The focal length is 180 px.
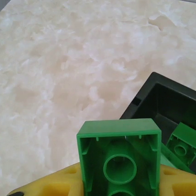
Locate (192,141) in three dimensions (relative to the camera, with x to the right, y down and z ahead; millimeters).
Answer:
(97, 44, 175)

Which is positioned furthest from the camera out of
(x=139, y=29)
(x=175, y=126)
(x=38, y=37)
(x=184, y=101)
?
(x=38, y=37)

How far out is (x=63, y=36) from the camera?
0.347 metres

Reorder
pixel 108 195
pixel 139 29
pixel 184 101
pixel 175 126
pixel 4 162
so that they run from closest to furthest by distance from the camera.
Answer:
pixel 108 195 < pixel 184 101 < pixel 175 126 < pixel 4 162 < pixel 139 29

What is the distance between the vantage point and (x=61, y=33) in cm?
35.2

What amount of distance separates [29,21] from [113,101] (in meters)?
0.274

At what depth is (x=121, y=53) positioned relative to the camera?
28.9 centimetres

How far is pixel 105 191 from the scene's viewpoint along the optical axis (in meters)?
0.084

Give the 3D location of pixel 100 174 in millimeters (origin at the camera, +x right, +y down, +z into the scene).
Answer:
(1, 37, 85)

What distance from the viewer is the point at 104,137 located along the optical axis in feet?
0.284

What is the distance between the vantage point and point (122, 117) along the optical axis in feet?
0.526

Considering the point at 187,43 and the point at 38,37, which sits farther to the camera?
the point at 38,37

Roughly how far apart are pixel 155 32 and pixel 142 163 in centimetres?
25.5

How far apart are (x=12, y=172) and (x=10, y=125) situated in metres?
0.074

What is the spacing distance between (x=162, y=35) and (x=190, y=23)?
0.155 ft

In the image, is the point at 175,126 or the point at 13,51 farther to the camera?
the point at 13,51

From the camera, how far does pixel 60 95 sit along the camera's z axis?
290 mm

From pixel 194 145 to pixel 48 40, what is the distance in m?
0.308

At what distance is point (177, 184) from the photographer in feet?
0.216

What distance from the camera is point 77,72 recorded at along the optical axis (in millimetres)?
300

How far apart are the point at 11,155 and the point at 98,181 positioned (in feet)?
0.750

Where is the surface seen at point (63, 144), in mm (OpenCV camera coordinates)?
(-47, 64, 253)

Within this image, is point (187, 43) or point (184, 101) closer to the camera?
point (184, 101)
